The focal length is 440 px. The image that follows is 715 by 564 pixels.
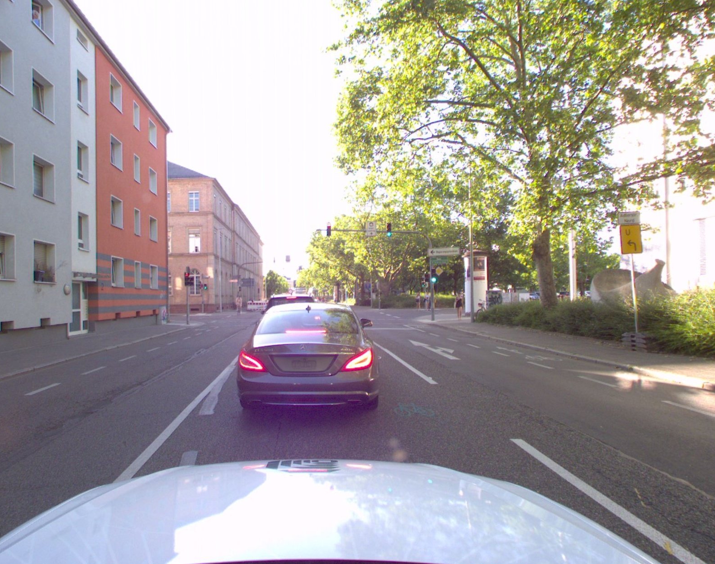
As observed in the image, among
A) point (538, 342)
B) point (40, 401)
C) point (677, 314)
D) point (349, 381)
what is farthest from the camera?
point (538, 342)

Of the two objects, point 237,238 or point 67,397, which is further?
point 237,238

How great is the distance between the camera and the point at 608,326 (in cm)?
1368

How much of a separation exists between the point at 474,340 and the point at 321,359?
460 inches

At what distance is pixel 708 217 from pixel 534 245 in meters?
14.6

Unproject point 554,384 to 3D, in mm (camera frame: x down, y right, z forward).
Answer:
(1734, 3262, 8007)

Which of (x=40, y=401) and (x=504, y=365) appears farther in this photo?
(x=504, y=365)

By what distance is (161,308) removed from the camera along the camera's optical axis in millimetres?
24626

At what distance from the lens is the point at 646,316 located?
12.3 meters

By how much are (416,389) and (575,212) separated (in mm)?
15953

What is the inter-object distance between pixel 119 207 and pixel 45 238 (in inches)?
261

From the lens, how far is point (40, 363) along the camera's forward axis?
386 inches

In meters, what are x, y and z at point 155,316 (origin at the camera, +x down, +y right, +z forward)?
(2.00, -12.01, 24.37)

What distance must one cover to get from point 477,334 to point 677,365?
8327mm

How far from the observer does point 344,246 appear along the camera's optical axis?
188 feet

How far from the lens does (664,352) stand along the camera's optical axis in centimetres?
1143

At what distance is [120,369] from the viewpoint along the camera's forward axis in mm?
9315

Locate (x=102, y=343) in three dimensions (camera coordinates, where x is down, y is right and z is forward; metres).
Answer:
(2.11, -8.93, 14.09)

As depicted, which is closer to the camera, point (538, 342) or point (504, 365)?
point (504, 365)

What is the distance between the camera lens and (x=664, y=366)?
965cm

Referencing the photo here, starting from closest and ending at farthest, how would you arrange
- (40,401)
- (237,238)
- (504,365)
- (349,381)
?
1. (349,381)
2. (40,401)
3. (504,365)
4. (237,238)

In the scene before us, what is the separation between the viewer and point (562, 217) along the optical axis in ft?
72.5

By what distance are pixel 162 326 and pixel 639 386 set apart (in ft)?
71.7
